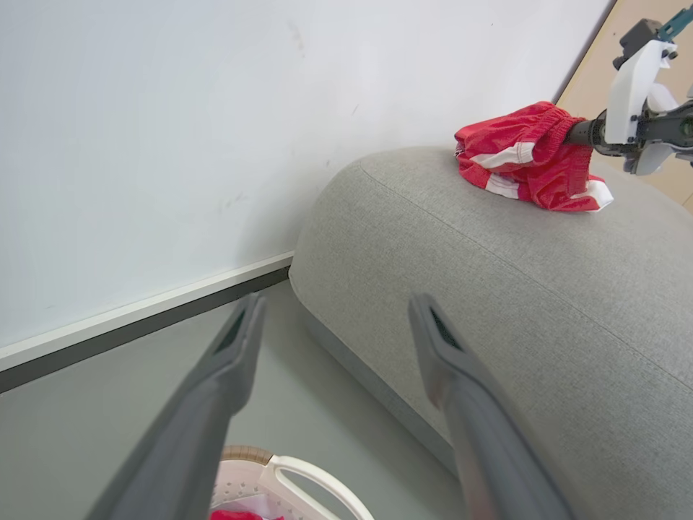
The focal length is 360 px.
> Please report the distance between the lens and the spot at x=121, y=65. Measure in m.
0.276 m
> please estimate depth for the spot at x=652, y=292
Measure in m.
0.363 m
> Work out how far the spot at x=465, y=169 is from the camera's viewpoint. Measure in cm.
46.1 cm
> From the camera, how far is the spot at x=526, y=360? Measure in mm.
352 mm
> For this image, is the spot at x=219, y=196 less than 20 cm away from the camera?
Nope
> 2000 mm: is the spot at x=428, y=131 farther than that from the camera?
Nope
